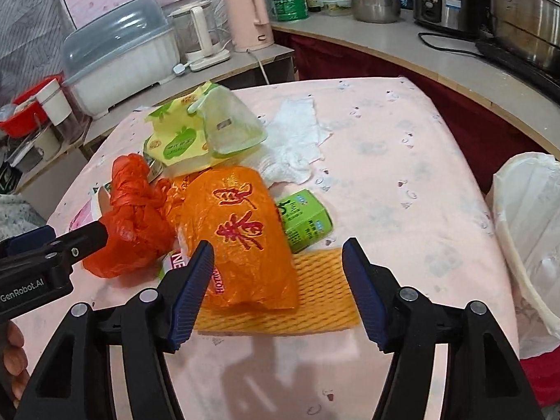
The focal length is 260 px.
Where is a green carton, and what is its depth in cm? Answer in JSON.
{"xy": [305, 220], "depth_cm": 21.1}
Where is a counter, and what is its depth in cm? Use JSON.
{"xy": [420, 45], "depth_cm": 47.4}
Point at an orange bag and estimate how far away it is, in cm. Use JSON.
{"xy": [243, 230], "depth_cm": 18.2}
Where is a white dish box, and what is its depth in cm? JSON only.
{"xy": [124, 49], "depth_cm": 56.9}
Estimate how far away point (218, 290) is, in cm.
16.5
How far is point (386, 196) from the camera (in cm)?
24.5
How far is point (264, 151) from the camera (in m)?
0.300
